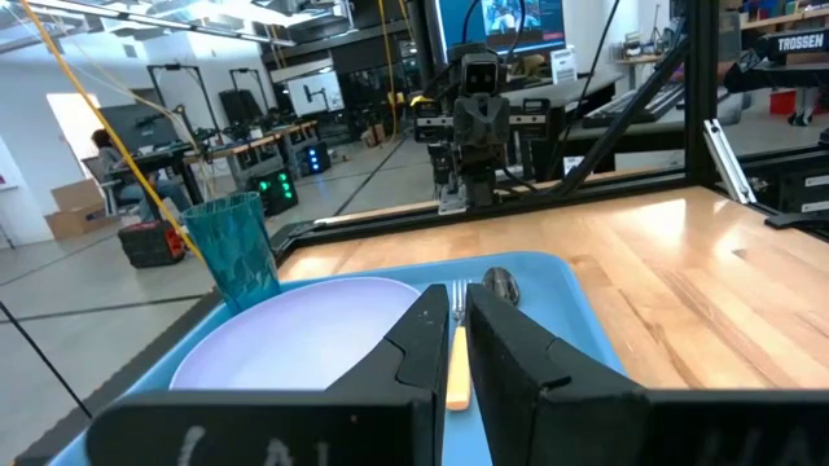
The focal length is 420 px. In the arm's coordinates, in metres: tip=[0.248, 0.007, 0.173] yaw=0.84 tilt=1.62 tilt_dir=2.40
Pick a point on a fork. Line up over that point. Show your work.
Fork: at (459, 387)
Going straight down, the gripper lands: below the picture
Offset right in the picture ≈ -0.011 m
Offset up in the picture ≈ 0.194 m
Picture right, in the arm's axes = (cos(yaw), sin(yaw)) = (cos(0.84), sin(0.84)) = (0.667, 0.745)
Picture up, in the arm's axes = (-sin(yaw), cos(yaw)) = (-0.745, 0.667)
Move = offset right · picture right + offset up · picture up = -0.011 · (0.667, 0.745) + 0.194 · (-0.745, 0.667) = (-0.152, 0.121) m
Target = tip + move = (0.248, 0.007) + (-0.152, 0.121) = (0.096, 0.128) m
Length of the move = √((-0.152)² + 0.121²) = 0.194 m
Lined up already (within 0.02 m)? 0.194 ≥ 0.02, so no
